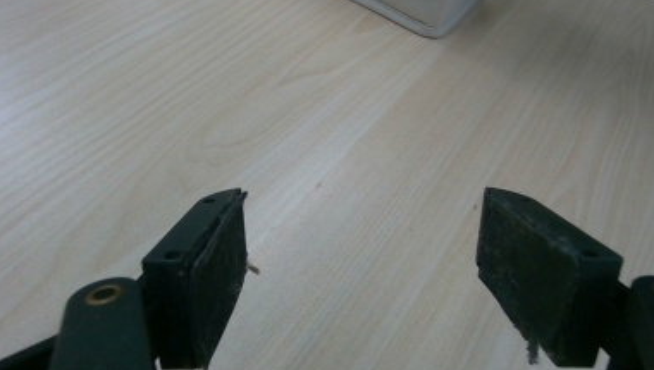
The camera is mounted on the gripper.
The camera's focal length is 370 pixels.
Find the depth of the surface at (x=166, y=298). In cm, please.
6.7 cm
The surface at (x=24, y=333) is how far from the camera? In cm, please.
16.6 cm
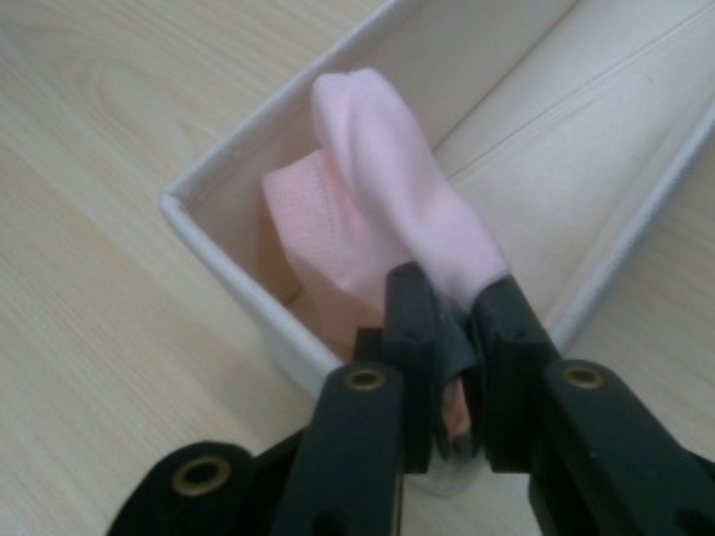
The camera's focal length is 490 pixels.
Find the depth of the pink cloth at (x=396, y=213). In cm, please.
9.8 cm
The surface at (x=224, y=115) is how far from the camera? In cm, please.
27.4 cm
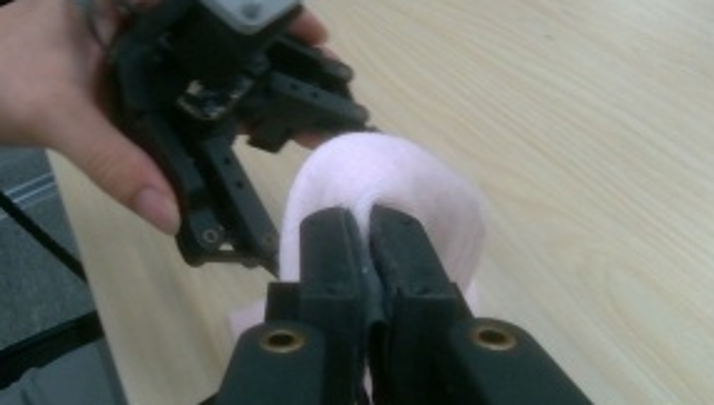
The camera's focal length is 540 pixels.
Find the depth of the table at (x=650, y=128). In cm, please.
38.3 cm
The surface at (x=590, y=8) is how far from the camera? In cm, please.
48.3 cm
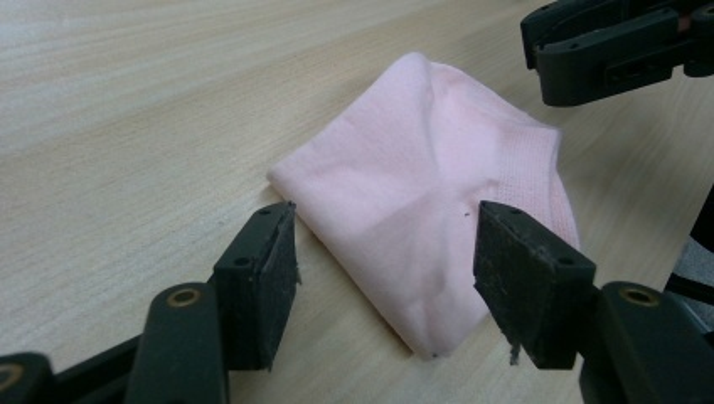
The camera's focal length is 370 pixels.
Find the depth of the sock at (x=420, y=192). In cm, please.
11.3 cm
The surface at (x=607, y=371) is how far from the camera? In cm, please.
6.0 cm
